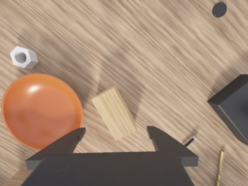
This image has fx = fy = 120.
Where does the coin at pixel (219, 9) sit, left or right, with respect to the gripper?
right
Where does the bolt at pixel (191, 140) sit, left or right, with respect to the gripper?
right
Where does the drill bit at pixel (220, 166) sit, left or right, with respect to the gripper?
right
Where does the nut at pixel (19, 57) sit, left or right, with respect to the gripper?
left
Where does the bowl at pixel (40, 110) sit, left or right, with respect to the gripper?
left
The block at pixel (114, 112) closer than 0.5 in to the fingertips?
no
